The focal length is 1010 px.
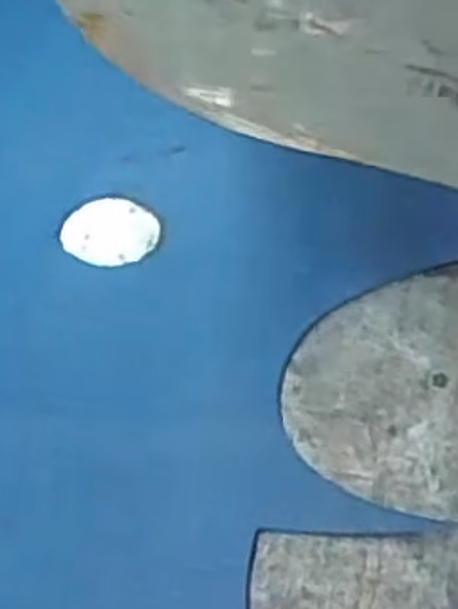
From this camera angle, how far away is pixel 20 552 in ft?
1.523

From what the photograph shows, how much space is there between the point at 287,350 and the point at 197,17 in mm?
192

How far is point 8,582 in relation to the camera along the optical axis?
1.491ft

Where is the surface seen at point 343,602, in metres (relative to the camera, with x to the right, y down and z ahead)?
(0.049, 0.128, 0.460)

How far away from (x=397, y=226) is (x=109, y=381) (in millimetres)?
172

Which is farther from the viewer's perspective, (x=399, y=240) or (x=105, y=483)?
(x=399, y=240)

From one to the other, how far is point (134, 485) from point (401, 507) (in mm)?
123

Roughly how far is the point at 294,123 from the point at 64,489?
20.6 cm

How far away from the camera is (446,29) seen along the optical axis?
0.457 meters

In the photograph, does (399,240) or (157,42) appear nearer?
(157,42)

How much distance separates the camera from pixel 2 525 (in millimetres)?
471

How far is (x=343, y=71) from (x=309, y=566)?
0.715 ft

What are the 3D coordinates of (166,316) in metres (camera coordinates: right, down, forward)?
(-0.033, 0.006, 0.528)

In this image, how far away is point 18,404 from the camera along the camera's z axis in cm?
50.4

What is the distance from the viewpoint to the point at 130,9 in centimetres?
38.4

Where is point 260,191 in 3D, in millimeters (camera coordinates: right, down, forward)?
(17, -61, 547)

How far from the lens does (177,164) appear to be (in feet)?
1.837

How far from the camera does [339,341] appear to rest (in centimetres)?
51.9

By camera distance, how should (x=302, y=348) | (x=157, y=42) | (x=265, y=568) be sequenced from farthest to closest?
(x=302, y=348)
(x=265, y=568)
(x=157, y=42)

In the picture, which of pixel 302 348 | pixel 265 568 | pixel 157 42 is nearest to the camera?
pixel 157 42

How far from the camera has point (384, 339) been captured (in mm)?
521

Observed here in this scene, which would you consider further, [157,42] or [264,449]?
[264,449]

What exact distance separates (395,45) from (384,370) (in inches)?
6.37
